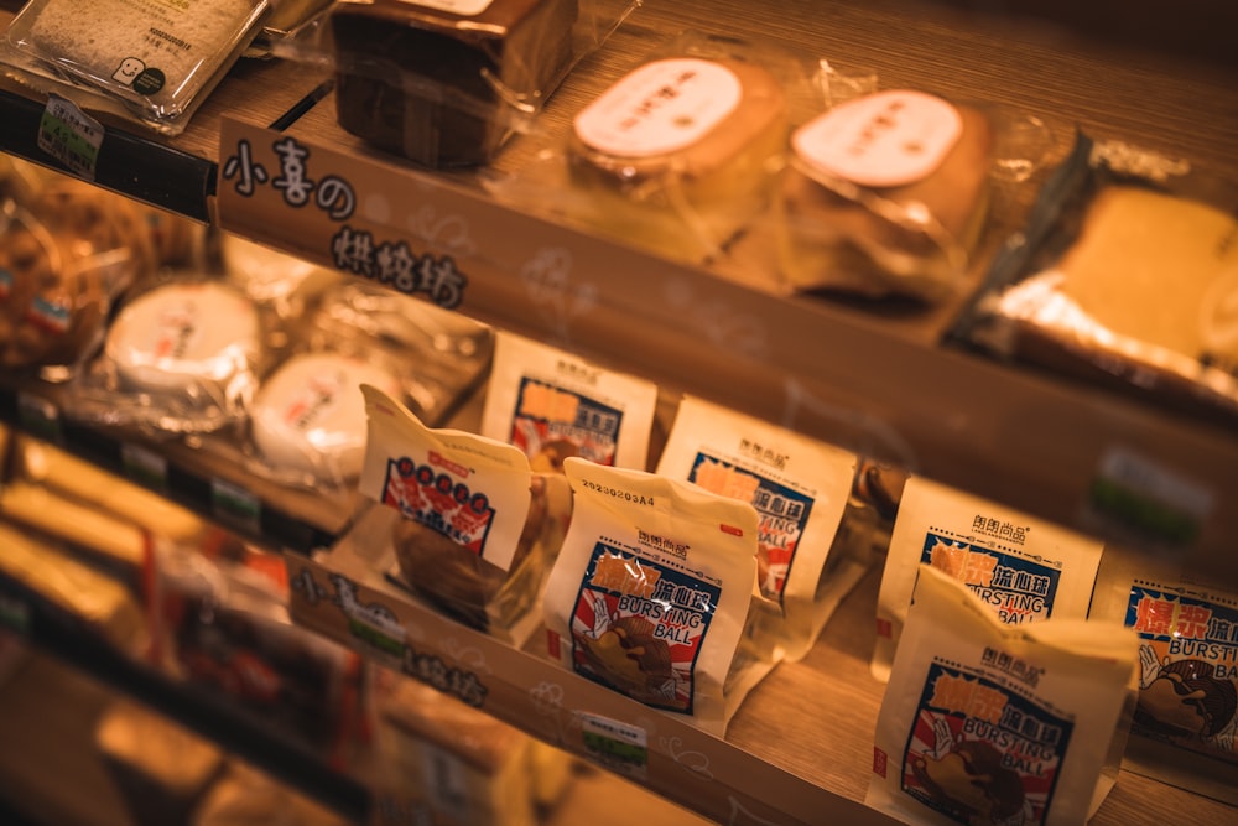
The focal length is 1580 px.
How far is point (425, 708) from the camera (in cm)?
98.1
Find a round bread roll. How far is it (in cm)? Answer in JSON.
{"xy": [185, 339], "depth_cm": 93.9}
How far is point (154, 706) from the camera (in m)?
1.165
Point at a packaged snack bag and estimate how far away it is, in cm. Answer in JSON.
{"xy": [653, 591], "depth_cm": 74.2}
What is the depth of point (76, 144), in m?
0.733
